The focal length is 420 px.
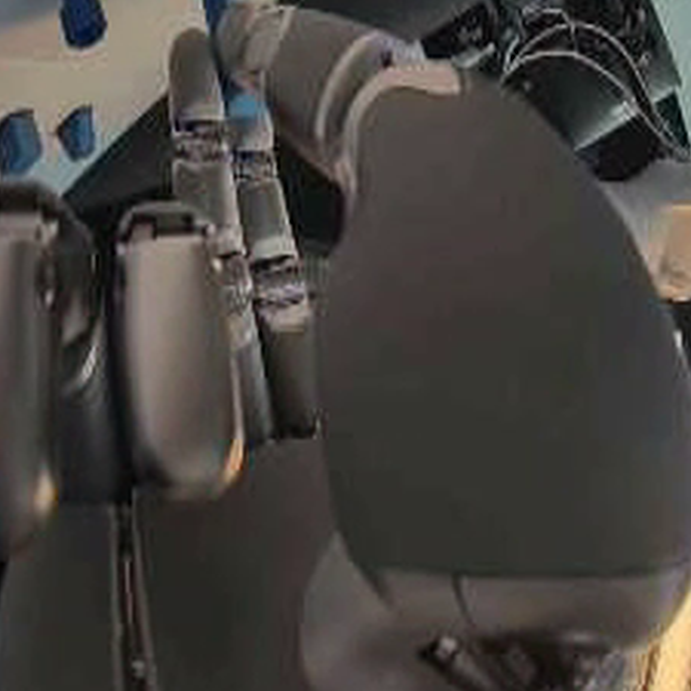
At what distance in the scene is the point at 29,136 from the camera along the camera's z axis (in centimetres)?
13.1

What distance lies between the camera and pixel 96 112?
181 mm

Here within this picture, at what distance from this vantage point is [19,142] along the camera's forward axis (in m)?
0.128

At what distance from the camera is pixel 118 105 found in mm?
191

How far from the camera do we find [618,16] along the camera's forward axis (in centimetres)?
38.8
